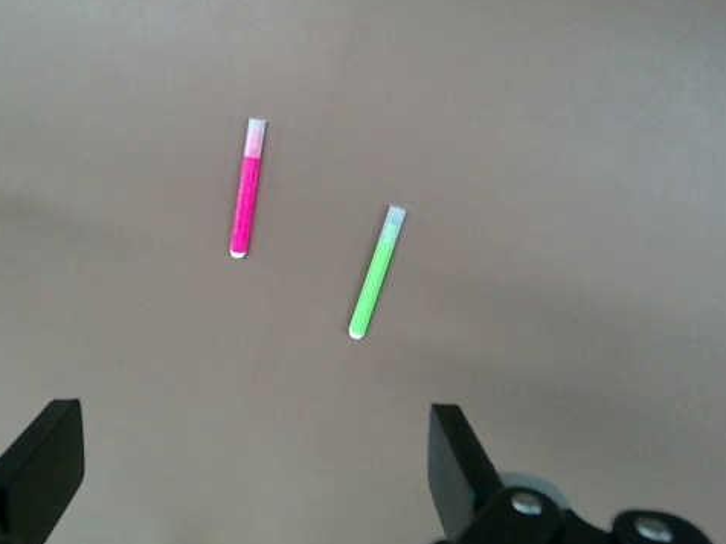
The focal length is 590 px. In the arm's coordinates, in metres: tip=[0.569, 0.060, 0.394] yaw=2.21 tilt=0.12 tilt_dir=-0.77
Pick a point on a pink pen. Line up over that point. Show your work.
Pink pen: at (255, 128)
Going straight down, the gripper lands at: (335, 210)
Gap right in the image ≈ -0.073 m
Gap up in the image ≈ 0.076 m
Image right, in the arm's axes = (cos(yaw), sin(yaw)) = (cos(2.21), sin(2.21)) = (-0.597, 0.803)
Image up, in the arm's axes = (-sin(yaw), cos(yaw)) = (-0.803, -0.597)
Move = gap right × image right + gap up × image up = -0.073 × (-0.597, 0.803) + 0.076 × (-0.803, -0.597) = (-0.017, -0.104) m
New position = tip + move = (0.569, 0.060) + (-0.017, -0.104) = (0.552, -0.044) m
Distance to move = √((-0.017)² + (-0.104)²) = 0.105 m
Lined up already (within 0.02 m)? 0.105 ≥ 0.02, so no
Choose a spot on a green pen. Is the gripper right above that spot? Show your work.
Green pen: at (394, 220)
Going straight down, the gripper lands at: (335, 210)
Gap right in the image ≈ 0.055 m
Gap up in the image ≈ -0.008 m
Image right, in the arm's axes = (cos(yaw), sin(yaw)) = (cos(2.21), sin(2.21)) = (-0.597, 0.803)
Image up, in the arm's axes = (-sin(yaw), cos(yaw)) = (-0.803, -0.597)
Move = gap right × image right + gap up × image up = 0.055 × (-0.597, 0.803) + (-0.008) × (-0.803, -0.597) = (-0.026, 0.049) m
New position = tip + move = (0.569, 0.060) + (-0.026, 0.049) = (0.543, 0.109) m
Distance to move = √((-0.026)² + 0.049²) = 0.055 m
Lined up (within 0.02 m)? 0.055 ≥ 0.02, so no
